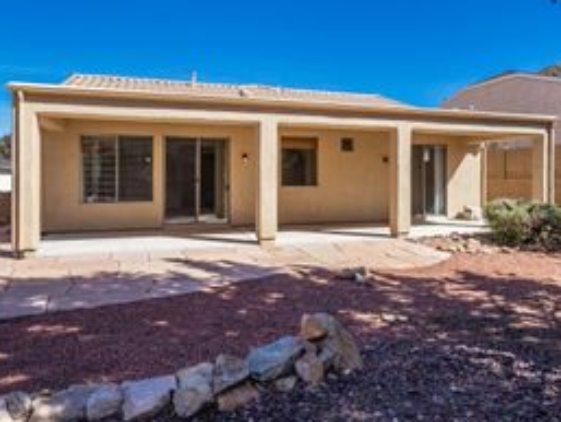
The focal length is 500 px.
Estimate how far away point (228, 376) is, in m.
3.250
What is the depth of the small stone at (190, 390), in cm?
308.0
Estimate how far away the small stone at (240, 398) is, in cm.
315.0
